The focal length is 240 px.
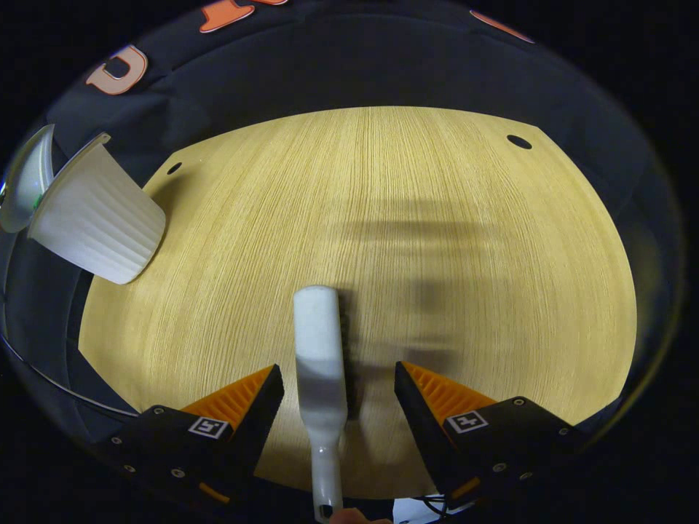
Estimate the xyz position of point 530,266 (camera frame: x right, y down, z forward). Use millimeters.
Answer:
(204, 4, 204)

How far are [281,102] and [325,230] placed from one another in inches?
17.53

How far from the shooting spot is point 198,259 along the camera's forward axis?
280 millimetres

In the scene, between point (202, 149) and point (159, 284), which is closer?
point (159, 284)

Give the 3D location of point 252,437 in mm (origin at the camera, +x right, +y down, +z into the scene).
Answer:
(-43, 94, 72)

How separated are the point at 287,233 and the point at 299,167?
14.7 centimetres

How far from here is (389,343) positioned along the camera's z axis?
0.20m

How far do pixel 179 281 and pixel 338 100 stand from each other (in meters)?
0.53

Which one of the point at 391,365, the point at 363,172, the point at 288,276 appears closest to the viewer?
the point at 391,365

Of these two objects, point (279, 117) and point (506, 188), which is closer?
point (506, 188)

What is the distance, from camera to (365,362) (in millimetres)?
189

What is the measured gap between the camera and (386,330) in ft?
0.66

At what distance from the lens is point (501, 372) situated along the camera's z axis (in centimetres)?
16.1

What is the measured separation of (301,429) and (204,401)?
12.7cm

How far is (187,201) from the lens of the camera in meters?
0.36

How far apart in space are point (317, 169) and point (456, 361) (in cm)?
33.2

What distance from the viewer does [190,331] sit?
0.23 metres

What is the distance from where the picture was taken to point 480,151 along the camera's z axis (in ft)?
1.00

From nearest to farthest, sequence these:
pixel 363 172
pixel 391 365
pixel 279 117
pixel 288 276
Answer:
pixel 391 365 < pixel 288 276 < pixel 363 172 < pixel 279 117

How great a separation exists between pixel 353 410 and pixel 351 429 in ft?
0.07

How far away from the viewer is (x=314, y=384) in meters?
0.15

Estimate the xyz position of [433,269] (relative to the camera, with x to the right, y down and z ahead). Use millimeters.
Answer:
(84, 8, 223)

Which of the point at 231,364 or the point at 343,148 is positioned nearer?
the point at 231,364
